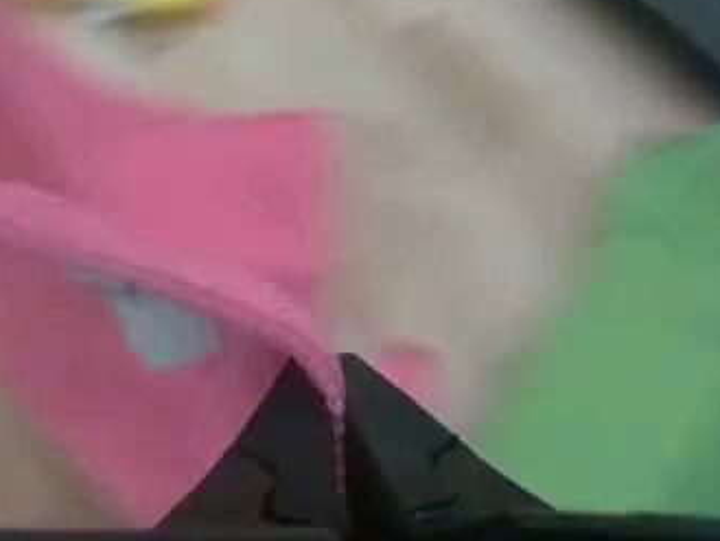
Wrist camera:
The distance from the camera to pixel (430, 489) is 3 in.
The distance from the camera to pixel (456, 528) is 2 in.
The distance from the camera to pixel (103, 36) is 14 in.
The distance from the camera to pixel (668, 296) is 12 in.
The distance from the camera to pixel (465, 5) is 16 in.
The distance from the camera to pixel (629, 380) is 12 in.
